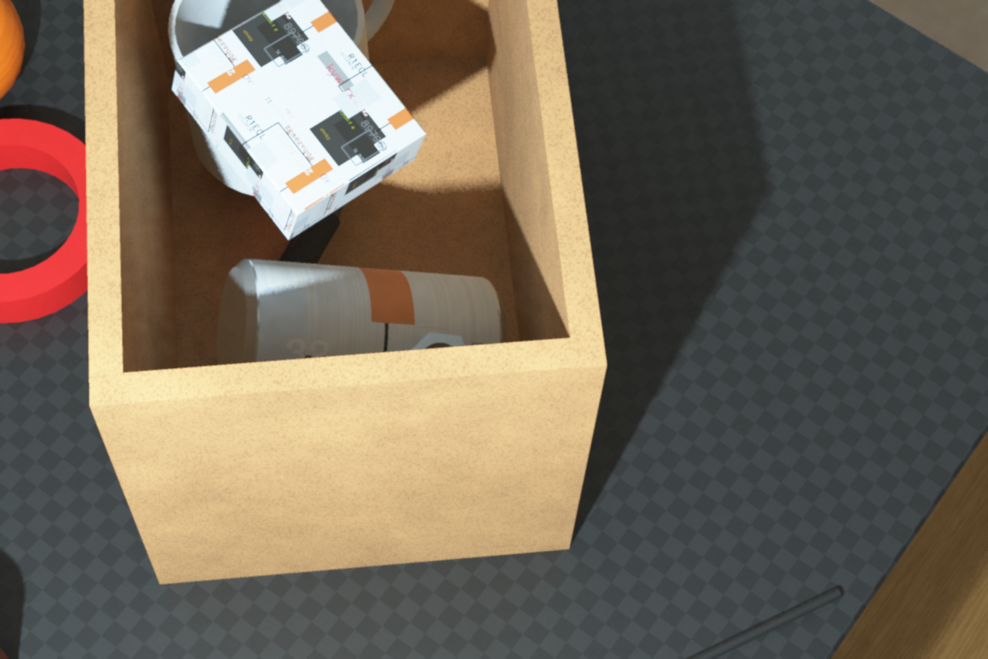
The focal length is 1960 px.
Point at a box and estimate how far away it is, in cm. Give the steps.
Position in the image: (297, 112)
Edges: (234, 28), (361, 192)
Size in pixels = √((361 − 234)² + (192 − 28)²) = 207 px
Actual size ≈ 9.1 cm
Depth = focal length × actual size / size in pixels = 1960 × 9.1 / 207 = 86.2 cm
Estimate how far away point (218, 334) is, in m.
0.905
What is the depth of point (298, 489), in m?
0.852
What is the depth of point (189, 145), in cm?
105.0
